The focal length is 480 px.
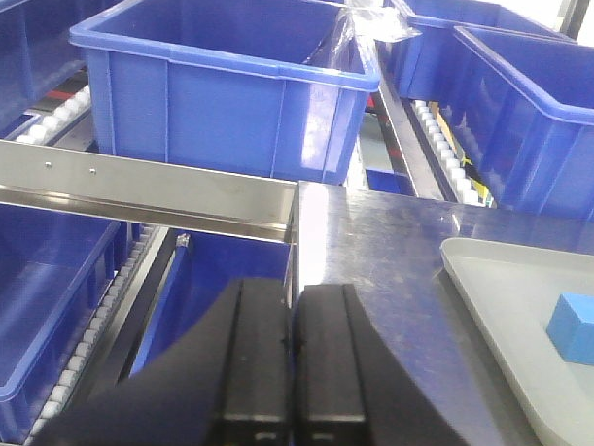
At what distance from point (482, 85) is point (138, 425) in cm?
80.8

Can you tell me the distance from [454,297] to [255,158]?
11.88 inches

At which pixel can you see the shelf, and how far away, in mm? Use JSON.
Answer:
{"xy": [137, 190], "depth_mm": 622}

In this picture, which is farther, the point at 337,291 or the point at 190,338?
the point at 337,291

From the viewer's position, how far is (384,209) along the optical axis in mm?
558

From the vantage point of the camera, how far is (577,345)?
347mm

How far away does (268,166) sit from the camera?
61.2cm

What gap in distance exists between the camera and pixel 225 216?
645mm

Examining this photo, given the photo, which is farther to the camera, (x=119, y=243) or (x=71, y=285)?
(x=119, y=243)

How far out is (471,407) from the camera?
311 mm

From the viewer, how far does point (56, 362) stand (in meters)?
0.941

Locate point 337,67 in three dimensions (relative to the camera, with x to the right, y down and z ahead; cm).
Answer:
(6.4, -24.4, 74.7)

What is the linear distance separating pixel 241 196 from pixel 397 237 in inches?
8.69

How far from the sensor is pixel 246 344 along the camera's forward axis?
0.298 ft

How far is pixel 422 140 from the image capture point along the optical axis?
34.72 inches

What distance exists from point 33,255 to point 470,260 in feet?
3.511

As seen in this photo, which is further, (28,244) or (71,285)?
(28,244)

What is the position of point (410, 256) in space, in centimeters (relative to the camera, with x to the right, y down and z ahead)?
(11.0, 3.2, 46.9)
